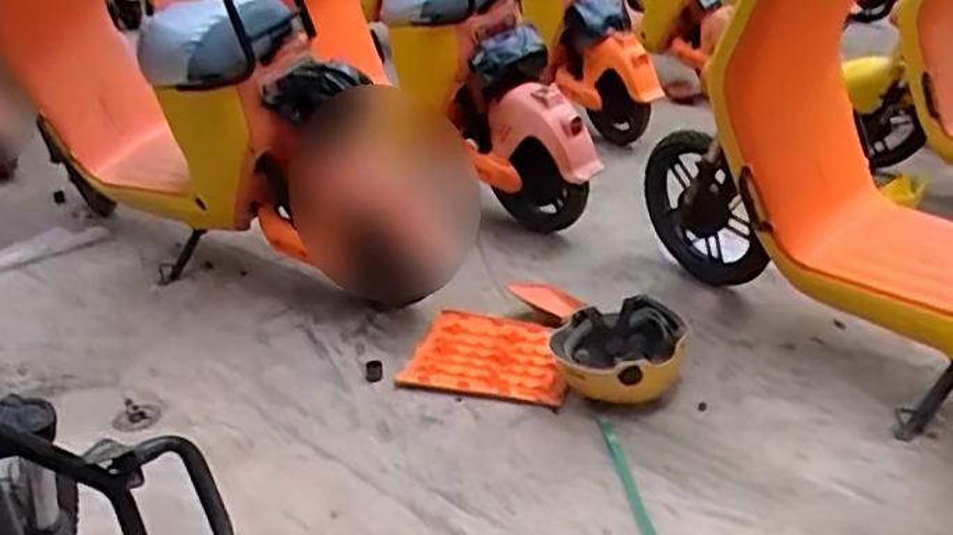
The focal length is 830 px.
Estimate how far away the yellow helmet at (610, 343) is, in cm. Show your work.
Opposite edges: (548, 343), (685, 343)
True size ≈ 25.7 cm
Apparent size = 685 - 548 = 137 px
Distance from the camera = focal length · true size / apparent size = 830 · 25.7 / 137 = 155.7 cm
